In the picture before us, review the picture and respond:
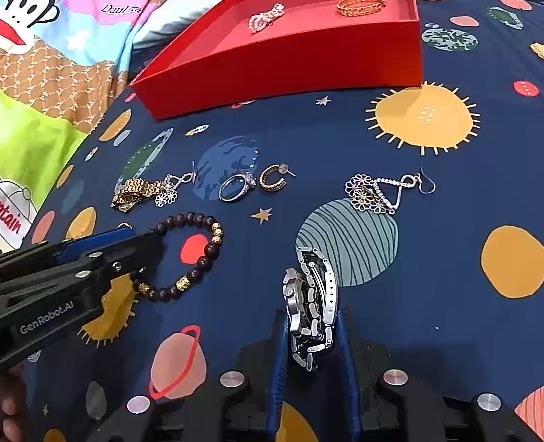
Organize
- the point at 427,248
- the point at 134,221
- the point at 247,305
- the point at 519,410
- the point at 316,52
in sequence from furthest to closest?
the point at 134,221 > the point at 316,52 > the point at 247,305 > the point at 427,248 > the point at 519,410

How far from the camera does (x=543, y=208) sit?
0.107 m

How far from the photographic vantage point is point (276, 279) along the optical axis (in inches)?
5.69

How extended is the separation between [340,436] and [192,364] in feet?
0.256

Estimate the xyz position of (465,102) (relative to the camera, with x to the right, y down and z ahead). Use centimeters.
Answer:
(11.9, -7.8, 15.8)

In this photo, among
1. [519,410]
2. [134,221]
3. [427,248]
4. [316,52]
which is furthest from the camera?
[134,221]

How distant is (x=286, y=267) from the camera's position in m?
0.146

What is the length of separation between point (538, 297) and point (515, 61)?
0.198 metres

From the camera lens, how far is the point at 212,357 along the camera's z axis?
0.135 metres

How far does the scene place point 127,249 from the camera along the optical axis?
0.157m

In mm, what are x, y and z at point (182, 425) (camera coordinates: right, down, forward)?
(-25, 51, 65)

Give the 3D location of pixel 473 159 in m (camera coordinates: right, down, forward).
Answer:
(0.105, -0.035, 0.136)

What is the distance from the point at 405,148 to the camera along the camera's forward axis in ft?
0.509

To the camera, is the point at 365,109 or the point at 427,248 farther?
the point at 365,109

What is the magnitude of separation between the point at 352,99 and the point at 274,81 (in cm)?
5.9

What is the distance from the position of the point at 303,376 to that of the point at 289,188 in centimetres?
9.9

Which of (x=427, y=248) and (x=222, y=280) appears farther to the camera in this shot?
(x=222, y=280)

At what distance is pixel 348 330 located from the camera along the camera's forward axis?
100mm

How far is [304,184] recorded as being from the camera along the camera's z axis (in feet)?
0.553

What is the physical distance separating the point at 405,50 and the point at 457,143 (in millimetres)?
68

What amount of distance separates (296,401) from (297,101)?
18.9 centimetres

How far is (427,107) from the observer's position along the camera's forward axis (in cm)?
16.6
